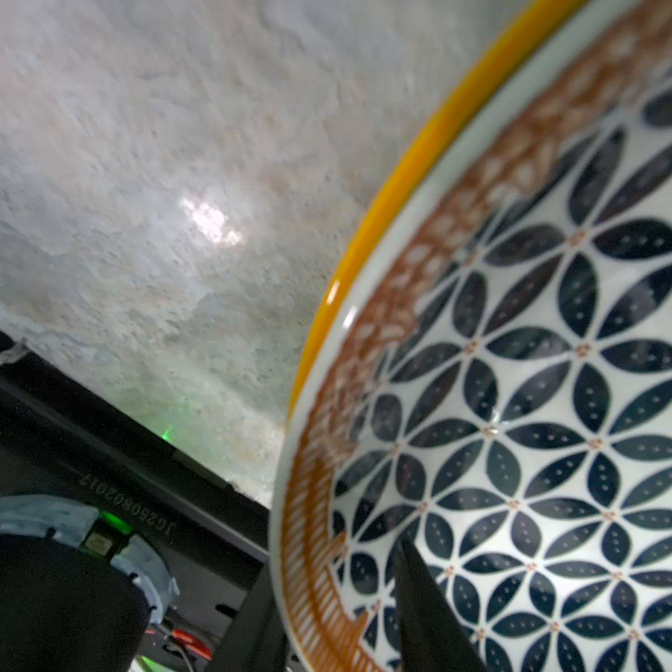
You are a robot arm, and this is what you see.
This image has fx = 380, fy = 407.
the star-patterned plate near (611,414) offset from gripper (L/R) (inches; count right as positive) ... +2.6
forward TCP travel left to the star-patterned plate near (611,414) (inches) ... 0.5
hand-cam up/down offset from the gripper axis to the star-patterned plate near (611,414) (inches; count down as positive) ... -1.2
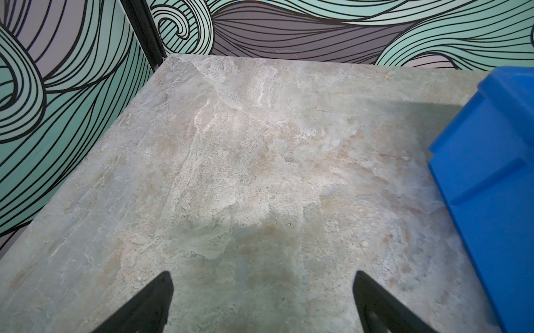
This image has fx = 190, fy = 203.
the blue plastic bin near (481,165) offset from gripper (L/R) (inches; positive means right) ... +6.9
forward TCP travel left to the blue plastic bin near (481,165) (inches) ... 2.8
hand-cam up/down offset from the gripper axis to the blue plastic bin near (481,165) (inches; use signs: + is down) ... -1.0
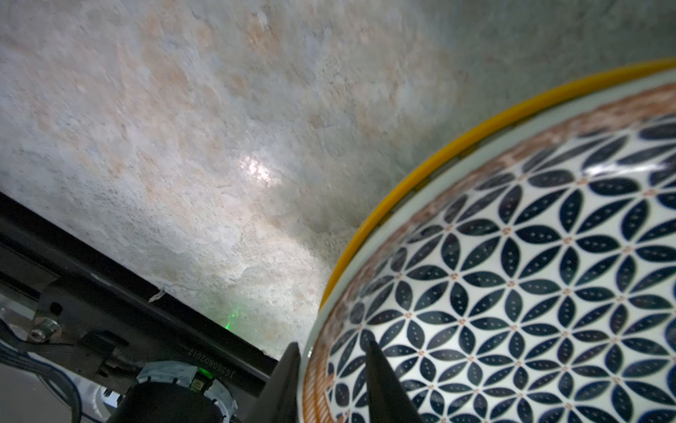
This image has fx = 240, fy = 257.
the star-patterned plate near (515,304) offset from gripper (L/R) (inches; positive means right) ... +3.4
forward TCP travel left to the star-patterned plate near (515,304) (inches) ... 0.7
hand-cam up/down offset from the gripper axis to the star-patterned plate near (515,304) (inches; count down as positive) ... -0.2
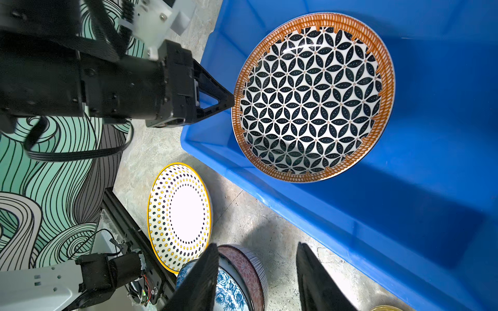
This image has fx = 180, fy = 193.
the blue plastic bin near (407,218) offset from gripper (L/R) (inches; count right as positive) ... +6.7
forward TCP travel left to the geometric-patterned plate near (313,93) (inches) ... 7.5
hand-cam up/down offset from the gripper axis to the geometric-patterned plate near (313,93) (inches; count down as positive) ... -1.8
